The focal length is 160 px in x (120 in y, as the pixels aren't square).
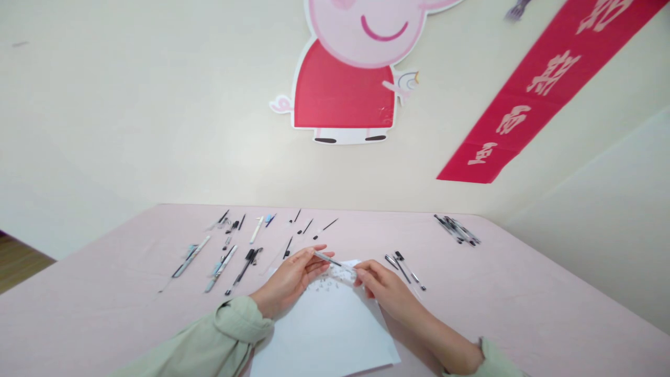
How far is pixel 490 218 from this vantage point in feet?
2.29

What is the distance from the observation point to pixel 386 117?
0.39 m

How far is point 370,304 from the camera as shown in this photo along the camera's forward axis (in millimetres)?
310

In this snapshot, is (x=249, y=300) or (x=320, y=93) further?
(x=320, y=93)

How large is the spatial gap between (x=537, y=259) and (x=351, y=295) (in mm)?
617

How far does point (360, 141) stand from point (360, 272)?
393mm

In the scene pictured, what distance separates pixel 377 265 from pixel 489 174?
0.57 meters

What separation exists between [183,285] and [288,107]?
515 millimetres

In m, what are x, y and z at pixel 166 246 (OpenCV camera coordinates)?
(-0.388, 0.171, 0.381)

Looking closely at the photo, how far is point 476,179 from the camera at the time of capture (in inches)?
22.36

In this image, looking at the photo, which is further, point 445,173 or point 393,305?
point 445,173

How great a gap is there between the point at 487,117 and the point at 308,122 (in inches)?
18.11

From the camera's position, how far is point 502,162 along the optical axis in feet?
1.74

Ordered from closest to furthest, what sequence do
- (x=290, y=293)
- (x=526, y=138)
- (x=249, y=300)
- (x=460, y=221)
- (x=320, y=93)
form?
(x=249, y=300), (x=290, y=293), (x=320, y=93), (x=526, y=138), (x=460, y=221)

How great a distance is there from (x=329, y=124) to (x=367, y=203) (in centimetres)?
37.0

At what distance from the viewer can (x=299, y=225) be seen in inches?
19.60

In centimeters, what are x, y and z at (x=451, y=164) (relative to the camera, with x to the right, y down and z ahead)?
(36.9, -11.3, 51.8)

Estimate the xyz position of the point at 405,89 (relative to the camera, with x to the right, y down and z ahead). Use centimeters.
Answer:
(15.4, -29.2, 35.7)

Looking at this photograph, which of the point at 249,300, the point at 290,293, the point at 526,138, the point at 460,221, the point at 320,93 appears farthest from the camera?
the point at 460,221

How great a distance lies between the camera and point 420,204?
2.092ft

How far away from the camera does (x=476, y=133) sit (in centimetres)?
45.4

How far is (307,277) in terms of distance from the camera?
1.094 feet

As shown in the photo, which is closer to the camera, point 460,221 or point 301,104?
point 301,104
